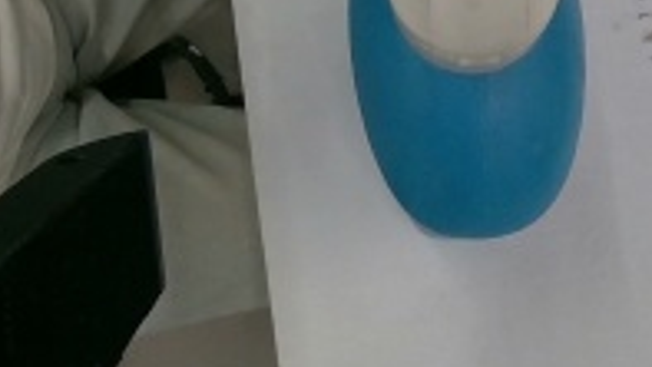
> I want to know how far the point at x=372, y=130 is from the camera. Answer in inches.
About 6.4 in
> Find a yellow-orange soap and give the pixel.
Not visible
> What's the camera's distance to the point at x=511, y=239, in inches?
About 12.2 in
